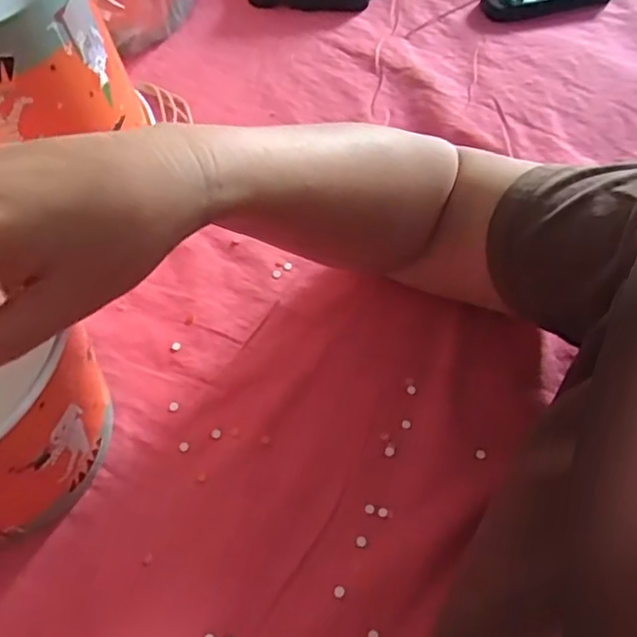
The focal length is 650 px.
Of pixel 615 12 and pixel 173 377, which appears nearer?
pixel 173 377

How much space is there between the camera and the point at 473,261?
367 millimetres

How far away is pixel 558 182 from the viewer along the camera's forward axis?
33.4 cm

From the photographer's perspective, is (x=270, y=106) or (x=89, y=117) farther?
(x=270, y=106)

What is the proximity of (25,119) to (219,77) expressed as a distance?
0.722ft

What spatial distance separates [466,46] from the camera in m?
0.539

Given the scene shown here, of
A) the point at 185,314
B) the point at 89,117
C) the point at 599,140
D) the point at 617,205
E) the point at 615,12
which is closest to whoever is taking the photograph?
the point at 617,205

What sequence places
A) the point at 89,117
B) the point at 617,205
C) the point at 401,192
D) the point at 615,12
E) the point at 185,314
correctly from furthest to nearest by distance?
the point at 615,12 → the point at 185,314 → the point at 89,117 → the point at 401,192 → the point at 617,205

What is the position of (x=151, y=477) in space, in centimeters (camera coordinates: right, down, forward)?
(-9.4, 8.9, 36.8)

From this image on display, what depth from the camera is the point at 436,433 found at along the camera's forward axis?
1.249 ft

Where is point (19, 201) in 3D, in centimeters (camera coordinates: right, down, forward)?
(-9.9, -3.9, 21.5)

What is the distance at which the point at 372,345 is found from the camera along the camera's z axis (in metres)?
0.407

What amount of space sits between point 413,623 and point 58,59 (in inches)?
13.44

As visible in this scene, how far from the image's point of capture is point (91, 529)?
354mm

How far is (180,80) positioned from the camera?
20.40 inches

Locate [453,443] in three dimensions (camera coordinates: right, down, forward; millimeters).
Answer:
(78, 71, 377)

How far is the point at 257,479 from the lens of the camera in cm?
36.9

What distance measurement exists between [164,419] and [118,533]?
0.219 feet

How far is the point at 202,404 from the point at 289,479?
6.9 cm

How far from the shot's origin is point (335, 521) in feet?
1.177

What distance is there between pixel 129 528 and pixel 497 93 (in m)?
0.406

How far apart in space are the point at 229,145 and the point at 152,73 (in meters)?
0.309

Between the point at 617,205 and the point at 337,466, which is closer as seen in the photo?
the point at 617,205
